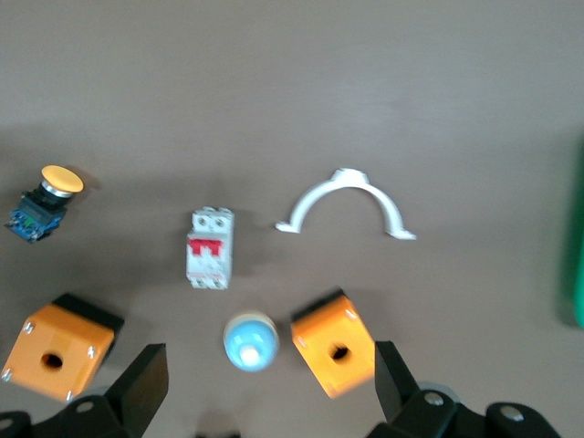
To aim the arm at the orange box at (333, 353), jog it 5.5 centimetres right and 10.7 centimetres down.
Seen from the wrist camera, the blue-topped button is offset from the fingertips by 3.4 centimetres left.
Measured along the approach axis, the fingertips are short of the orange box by 20.3 centimetres.
